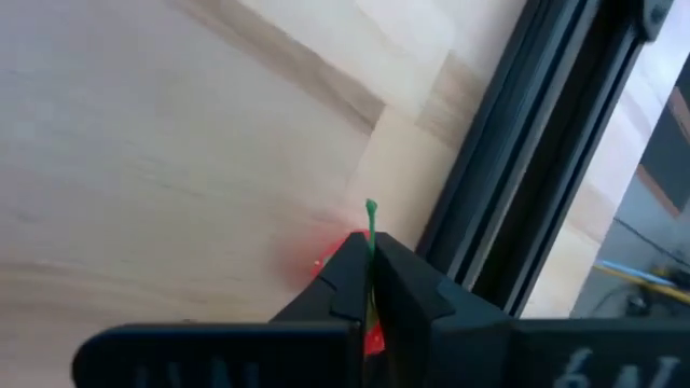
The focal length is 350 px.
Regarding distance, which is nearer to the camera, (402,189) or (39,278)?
(39,278)

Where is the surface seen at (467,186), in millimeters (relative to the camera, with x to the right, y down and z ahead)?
(59, -2, 167)

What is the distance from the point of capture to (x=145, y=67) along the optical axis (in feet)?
0.34

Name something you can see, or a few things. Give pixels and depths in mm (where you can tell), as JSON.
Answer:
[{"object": "green stem", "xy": [371, 207]}, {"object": "black frame rail", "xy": [539, 140], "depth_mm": 187}]

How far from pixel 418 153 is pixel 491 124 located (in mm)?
40

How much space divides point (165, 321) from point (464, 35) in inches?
6.65

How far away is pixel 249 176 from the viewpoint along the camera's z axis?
125mm

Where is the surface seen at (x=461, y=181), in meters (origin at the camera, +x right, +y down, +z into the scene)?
(0.057, -0.005, 0.169)

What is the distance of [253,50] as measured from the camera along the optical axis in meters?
0.12

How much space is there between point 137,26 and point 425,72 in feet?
0.36

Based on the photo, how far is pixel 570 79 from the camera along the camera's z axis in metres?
0.19

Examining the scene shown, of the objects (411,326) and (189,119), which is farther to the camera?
(189,119)

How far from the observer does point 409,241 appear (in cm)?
16.9

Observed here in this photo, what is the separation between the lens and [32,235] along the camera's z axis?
0.10 m

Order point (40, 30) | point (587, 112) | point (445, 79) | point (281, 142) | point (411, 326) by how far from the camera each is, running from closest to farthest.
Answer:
point (411, 326) → point (40, 30) → point (281, 142) → point (445, 79) → point (587, 112)

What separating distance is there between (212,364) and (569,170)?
0.22 metres

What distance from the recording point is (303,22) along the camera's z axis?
0.12 meters

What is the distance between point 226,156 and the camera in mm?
120
